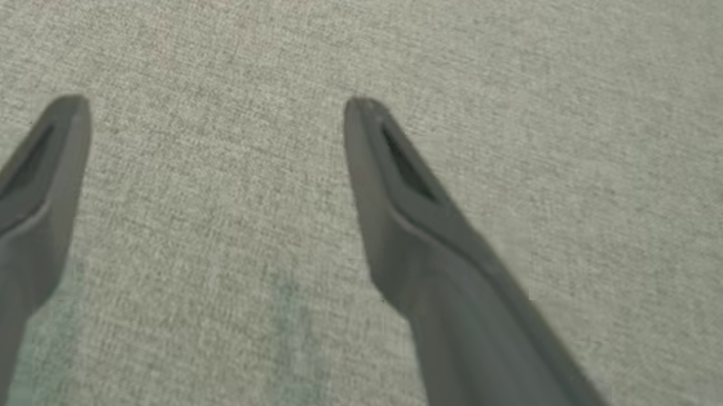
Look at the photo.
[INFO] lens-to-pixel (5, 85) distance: 13.6 cm
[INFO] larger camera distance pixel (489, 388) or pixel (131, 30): pixel (131, 30)
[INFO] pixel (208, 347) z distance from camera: 13.0 cm
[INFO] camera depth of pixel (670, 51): 24.1 cm
